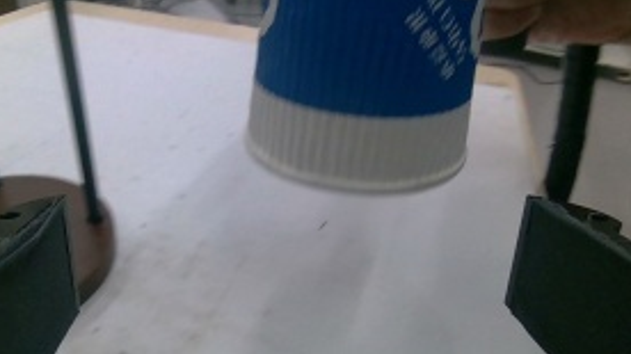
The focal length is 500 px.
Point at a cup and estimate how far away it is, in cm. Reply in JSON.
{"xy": [364, 60], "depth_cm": 13.4}
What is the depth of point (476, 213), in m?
0.281
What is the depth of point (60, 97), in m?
0.379
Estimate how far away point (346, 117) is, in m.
0.142
